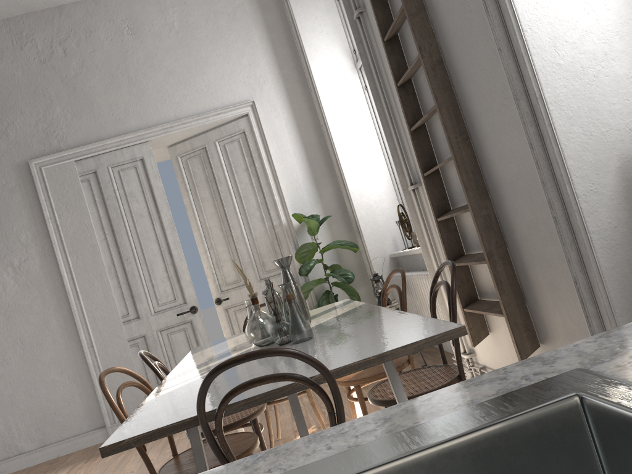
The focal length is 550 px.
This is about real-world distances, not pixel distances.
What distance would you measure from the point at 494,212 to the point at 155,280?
13.3 ft

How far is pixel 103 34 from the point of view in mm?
5752

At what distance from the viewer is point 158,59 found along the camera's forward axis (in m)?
5.80

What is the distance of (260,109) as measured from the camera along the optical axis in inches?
231

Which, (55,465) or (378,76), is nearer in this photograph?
(378,76)

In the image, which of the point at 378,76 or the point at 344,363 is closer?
the point at 344,363

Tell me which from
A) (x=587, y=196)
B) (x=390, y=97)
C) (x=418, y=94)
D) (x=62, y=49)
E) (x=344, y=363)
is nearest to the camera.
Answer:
(x=344, y=363)

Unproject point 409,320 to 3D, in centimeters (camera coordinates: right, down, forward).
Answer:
(35, 29, 204)

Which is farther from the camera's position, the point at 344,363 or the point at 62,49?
the point at 62,49

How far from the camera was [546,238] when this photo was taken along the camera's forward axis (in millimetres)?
2168

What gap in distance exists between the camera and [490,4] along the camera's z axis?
2.01 metres

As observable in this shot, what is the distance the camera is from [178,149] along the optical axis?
6.12m

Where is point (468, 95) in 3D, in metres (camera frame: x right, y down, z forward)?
(0.68, -0.65, 2.44)

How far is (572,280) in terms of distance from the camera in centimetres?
199

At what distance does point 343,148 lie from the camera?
18.3 feet

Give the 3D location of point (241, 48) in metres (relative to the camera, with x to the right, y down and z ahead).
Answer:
(-0.80, -2.08, 5.90)

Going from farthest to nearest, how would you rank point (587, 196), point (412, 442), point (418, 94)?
point (418, 94), point (587, 196), point (412, 442)

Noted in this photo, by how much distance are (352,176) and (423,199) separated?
2.17 m

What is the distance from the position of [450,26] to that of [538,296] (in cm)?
124

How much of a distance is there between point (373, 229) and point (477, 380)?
5.07 metres

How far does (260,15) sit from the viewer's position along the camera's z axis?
19.5 feet

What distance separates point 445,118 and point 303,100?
360cm

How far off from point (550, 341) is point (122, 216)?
14.8ft
